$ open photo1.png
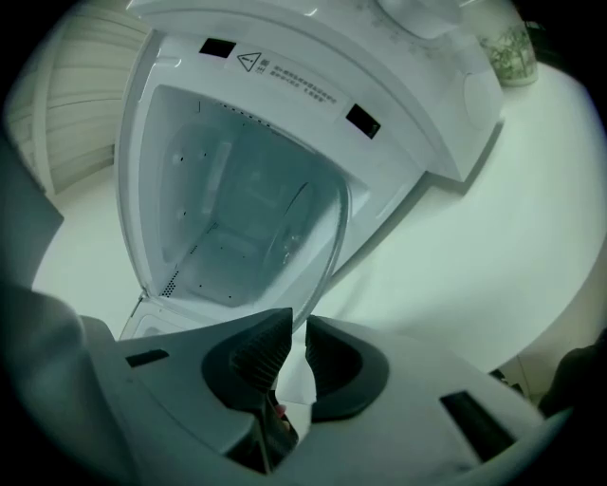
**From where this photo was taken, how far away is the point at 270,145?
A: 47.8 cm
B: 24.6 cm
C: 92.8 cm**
B: 24.6 cm

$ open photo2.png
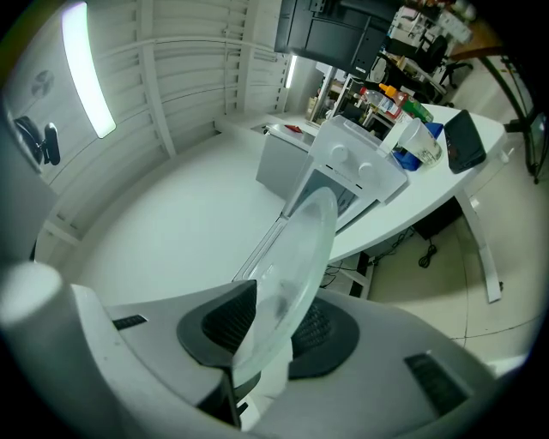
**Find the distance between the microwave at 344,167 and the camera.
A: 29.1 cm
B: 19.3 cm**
A: 29.1 cm

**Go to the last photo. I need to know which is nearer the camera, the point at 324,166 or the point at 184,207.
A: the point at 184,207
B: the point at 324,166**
B: the point at 324,166

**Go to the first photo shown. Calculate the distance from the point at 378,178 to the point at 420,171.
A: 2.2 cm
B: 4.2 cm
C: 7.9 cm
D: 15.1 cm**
B: 4.2 cm

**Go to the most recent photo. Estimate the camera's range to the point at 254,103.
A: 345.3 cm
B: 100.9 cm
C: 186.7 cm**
C: 186.7 cm

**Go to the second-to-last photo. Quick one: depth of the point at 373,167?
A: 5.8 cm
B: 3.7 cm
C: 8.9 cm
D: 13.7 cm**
C: 8.9 cm

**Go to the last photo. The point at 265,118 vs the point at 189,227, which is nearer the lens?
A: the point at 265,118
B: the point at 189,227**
B: the point at 189,227

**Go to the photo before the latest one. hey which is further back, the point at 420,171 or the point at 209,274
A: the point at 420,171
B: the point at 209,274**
B: the point at 209,274

